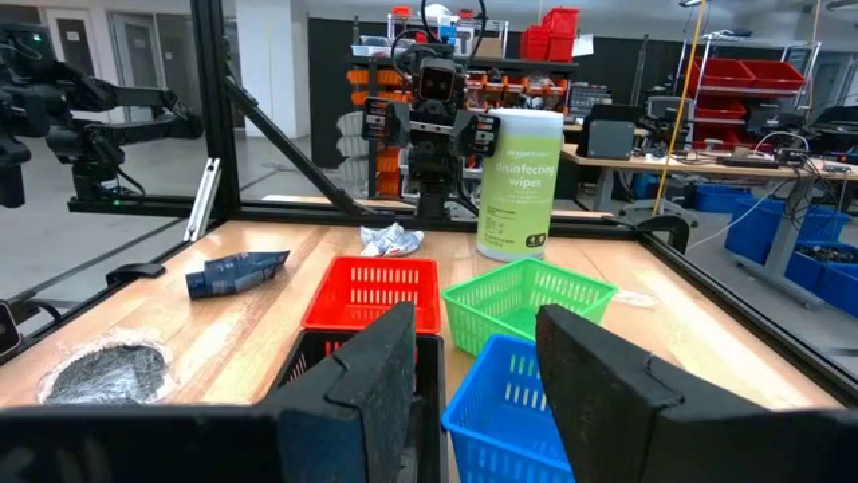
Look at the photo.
[request] Is it a move to the right to line the TCP up with the blue basket at (499, 421)? (yes/no)
[reply] yes
[request] how far is the hand from the green basket at (492, 302) at the finger tips
Answer in m.
[reply] around 0.378m
[request] How far should I advance the hand so its fingertips are level with the blue basket at (499, 421)? Answer in m.
[reply] around 0.172m
[request] In the gripper frame, how far must I translate up or down so I'm aligned with the blue basket at (499, 421)? Answer in m.
[reply] 0.190m down
